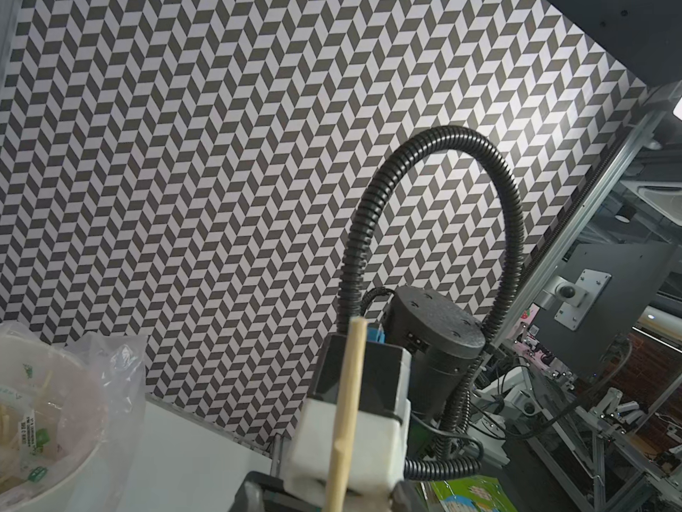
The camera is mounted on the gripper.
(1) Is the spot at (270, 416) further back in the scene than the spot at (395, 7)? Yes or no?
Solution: yes
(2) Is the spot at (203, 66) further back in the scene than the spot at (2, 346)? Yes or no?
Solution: yes
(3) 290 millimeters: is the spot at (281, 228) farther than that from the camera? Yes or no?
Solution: yes
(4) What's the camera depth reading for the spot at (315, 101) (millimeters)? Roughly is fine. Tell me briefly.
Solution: Roughly 612 millimeters.
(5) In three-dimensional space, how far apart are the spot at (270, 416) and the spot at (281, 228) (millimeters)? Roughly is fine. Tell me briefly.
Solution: About 386 millimeters.
